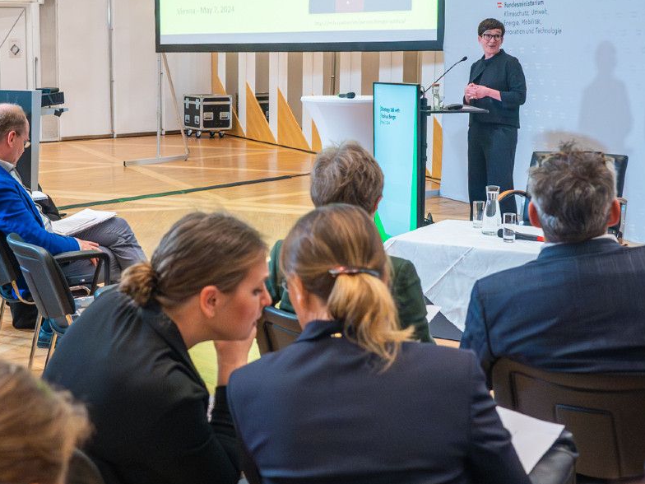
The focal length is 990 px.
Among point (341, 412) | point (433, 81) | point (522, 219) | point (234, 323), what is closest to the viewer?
point (341, 412)

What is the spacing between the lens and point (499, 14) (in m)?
8.11

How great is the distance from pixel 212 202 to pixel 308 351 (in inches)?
290

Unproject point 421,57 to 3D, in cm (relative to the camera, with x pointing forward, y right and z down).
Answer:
(1037, 98, -189)

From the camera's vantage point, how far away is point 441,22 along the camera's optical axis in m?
8.29

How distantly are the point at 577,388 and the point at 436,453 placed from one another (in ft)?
3.22

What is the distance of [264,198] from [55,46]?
6.62 m

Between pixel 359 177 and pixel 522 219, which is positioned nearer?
pixel 359 177

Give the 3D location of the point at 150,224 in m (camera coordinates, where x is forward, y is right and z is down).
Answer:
(7.83, -1.37, -0.14)

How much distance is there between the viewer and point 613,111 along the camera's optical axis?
24.3 ft

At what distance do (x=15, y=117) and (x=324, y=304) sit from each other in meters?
2.78

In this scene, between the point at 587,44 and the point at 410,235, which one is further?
the point at 587,44

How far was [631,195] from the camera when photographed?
24.4 ft

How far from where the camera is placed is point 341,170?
318 centimetres

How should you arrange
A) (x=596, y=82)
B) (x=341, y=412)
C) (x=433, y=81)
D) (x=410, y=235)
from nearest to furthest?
(x=341, y=412) < (x=410, y=235) < (x=596, y=82) < (x=433, y=81)

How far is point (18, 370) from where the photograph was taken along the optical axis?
107 centimetres

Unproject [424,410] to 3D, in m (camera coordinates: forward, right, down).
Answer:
(1.72, 0.16, 0.28)

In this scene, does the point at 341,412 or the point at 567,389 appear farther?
the point at 567,389

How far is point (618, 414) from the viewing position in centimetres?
260

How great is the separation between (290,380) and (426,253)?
2358 millimetres

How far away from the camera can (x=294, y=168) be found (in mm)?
11639

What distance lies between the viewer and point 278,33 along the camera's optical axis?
9.62m

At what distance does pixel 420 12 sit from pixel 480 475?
707 centimetres
